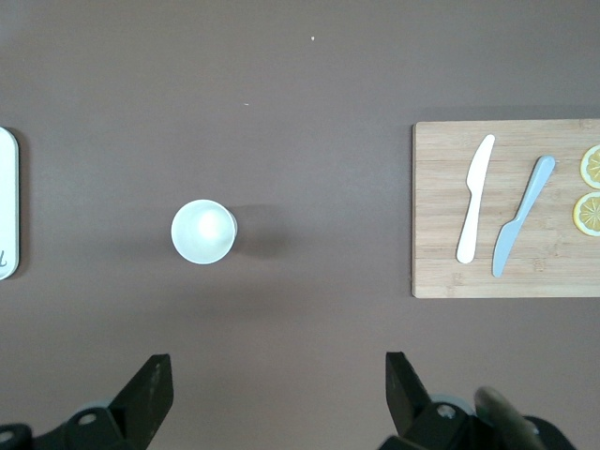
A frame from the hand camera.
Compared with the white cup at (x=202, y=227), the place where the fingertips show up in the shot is lower.
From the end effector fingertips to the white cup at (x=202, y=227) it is 0.37 m.
